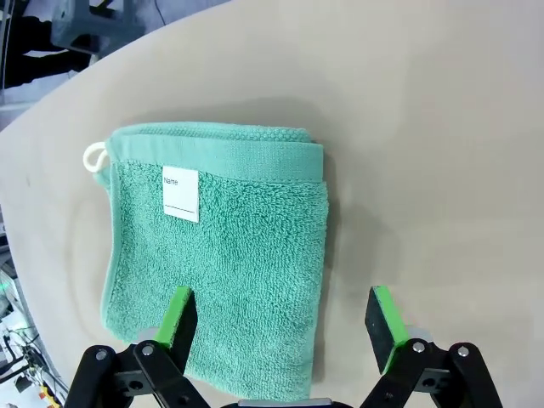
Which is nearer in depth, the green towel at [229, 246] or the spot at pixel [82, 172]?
The green towel at [229, 246], I think.

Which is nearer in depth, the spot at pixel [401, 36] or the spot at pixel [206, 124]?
The spot at pixel [401, 36], I think.

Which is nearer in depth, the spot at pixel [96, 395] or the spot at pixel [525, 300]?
The spot at pixel [96, 395], I think.

